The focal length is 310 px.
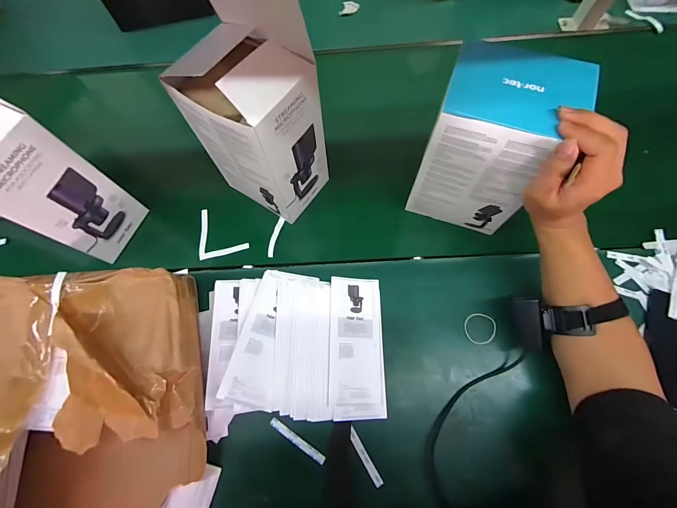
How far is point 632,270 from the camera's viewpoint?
47.6 centimetres

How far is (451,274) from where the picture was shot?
495 millimetres

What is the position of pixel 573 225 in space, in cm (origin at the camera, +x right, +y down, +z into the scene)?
(26.8, -3.3, 35.3)

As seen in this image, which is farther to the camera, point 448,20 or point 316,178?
point 448,20

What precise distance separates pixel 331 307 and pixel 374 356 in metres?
0.10

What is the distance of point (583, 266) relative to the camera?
14.46 inches

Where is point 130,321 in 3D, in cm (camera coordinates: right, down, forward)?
(-26.5, 8.6, 39.3)

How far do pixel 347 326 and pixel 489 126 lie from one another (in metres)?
0.31

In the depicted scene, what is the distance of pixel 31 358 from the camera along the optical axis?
40.0 cm

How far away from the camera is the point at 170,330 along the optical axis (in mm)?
395

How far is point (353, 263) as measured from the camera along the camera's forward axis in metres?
0.50

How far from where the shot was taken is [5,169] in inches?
14.19

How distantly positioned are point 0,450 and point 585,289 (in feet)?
2.27

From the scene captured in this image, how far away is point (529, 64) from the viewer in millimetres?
342

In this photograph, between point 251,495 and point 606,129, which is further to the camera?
point 251,495

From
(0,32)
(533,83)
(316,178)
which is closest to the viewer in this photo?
(533,83)

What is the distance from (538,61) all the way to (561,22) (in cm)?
53.1

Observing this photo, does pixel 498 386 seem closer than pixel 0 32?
Yes

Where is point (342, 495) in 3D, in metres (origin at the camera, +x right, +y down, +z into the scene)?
(0.006, 0.311, 0.398)

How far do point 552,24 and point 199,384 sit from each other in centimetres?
99.9

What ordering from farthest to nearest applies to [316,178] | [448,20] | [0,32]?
[0,32]
[448,20]
[316,178]

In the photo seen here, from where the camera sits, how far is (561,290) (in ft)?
1.27

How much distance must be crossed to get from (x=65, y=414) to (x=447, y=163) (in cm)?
54.9
